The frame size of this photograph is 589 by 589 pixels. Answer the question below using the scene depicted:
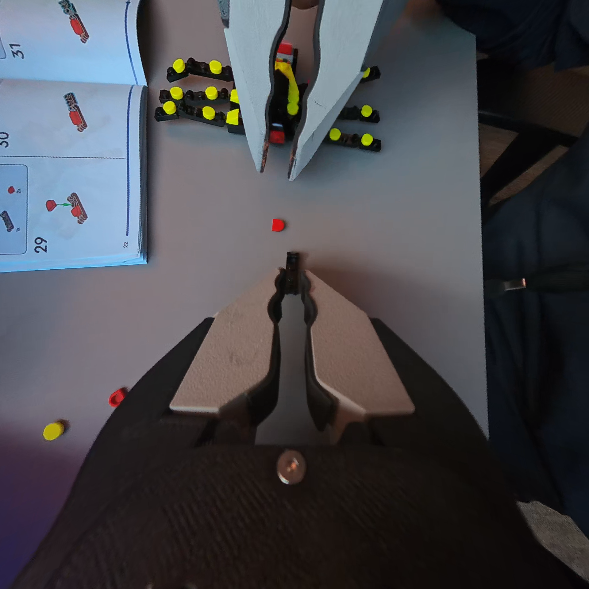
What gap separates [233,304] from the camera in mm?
102

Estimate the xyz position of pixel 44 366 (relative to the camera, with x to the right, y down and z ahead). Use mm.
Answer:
(-138, 40, 136)

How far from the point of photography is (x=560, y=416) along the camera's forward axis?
0.549 feet

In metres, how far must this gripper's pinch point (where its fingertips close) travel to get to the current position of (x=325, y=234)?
0.041

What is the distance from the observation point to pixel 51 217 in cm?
14.7

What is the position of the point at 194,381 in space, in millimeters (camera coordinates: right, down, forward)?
(-29, 25, 71)

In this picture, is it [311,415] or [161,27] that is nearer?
[311,415]

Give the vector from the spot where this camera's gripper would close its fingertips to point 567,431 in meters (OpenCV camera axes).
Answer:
(0.180, 0.105, 0.011)

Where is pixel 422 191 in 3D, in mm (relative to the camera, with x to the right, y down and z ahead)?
(100, -80, 192)

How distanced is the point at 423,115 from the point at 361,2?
0.131m

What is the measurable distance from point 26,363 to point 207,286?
10.3 cm

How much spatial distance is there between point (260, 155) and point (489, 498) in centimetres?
17.0

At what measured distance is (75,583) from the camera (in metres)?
0.037

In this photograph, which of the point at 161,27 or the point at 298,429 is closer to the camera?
the point at 298,429

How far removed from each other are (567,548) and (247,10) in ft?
5.238

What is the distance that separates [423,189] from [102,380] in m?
0.251

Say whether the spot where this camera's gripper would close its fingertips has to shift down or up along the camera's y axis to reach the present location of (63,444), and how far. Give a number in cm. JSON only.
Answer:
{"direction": "down", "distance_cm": 9.4}

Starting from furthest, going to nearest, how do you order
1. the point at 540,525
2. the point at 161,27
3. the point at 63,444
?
the point at 540,525, the point at 161,27, the point at 63,444

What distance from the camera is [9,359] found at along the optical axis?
0.442 ft

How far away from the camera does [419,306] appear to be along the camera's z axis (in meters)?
0.172

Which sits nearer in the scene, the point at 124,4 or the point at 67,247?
the point at 67,247

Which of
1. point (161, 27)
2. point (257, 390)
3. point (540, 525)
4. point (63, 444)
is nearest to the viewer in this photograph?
point (257, 390)

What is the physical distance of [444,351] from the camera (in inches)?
6.59

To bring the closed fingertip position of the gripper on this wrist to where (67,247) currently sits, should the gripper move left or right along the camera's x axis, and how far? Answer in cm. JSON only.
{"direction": "left", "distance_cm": 13.4}

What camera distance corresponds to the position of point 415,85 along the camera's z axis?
213 mm

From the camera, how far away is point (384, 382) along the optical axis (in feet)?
0.233

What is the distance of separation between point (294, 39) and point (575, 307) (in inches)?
11.58
